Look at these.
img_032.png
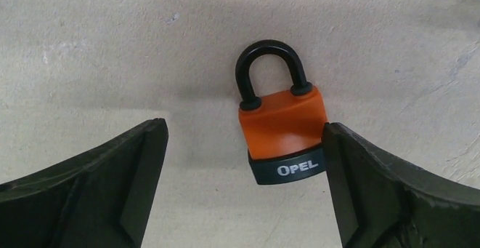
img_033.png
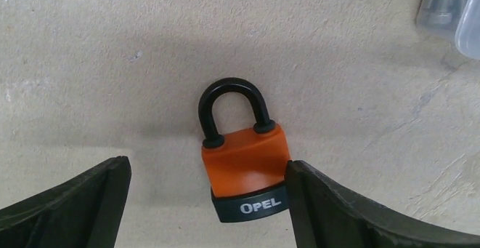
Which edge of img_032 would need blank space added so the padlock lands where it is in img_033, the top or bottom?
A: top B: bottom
A
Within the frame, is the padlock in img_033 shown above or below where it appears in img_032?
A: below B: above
A
